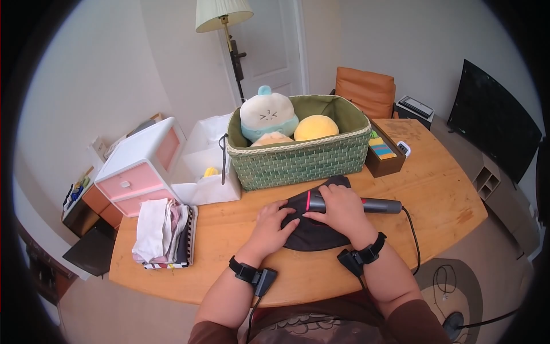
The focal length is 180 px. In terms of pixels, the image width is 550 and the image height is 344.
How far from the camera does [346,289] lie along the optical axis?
332mm

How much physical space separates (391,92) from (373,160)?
1.233 metres

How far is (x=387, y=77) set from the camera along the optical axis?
113.2cm

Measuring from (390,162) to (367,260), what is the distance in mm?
325

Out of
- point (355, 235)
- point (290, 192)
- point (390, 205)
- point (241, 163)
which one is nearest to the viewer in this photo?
point (355, 235)

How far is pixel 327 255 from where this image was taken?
1.270 feet

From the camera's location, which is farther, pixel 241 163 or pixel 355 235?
pixel 241 163

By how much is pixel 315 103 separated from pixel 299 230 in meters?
0.472

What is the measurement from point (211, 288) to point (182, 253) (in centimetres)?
13.6

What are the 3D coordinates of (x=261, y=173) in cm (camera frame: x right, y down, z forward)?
(-5.7, -2.0, 48.1)

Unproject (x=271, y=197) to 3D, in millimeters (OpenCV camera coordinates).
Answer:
(-29, 50, 517)

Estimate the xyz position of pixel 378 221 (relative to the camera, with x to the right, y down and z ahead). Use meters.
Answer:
(0.265, 0.112, 0.424)

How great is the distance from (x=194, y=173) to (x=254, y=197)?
0.279 m

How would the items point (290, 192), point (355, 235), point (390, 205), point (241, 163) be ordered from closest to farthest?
point (355, 235)
point (390, 205)
point (241, 163)
point (290, 192)

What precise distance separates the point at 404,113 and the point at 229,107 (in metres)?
1.621

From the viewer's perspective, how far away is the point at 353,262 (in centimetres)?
32.5

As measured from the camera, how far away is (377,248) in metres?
0.298

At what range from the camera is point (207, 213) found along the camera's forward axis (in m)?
0.507

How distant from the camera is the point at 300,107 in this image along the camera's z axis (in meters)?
0.615

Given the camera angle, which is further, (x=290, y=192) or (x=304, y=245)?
(x=290, y=192)

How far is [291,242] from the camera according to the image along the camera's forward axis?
0.382m

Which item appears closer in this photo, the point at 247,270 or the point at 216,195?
the point at 247,270

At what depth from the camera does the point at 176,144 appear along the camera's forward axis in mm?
544
